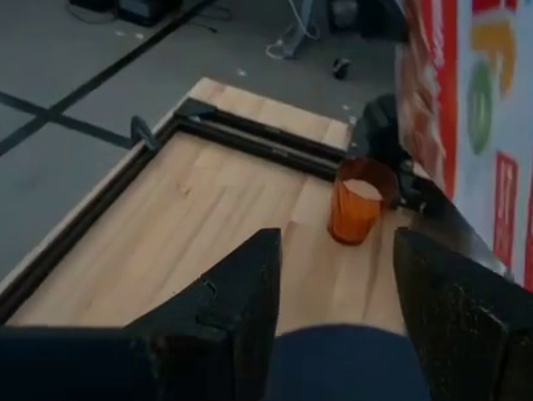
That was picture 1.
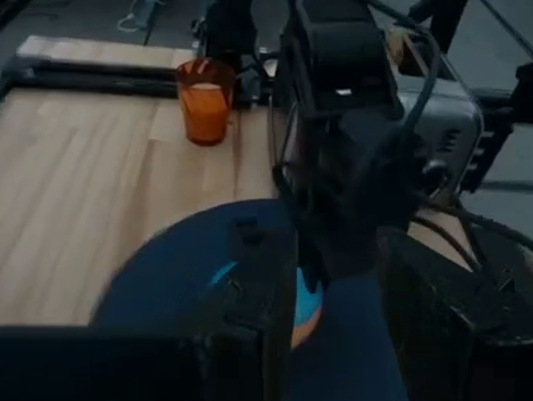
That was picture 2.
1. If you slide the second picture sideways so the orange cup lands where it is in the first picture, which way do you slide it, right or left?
Right.
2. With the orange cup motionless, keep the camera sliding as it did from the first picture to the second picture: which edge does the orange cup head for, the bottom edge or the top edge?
The top edge.
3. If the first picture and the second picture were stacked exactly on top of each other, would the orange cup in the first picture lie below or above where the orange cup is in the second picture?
Below.
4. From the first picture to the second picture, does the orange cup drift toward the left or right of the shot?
Left.
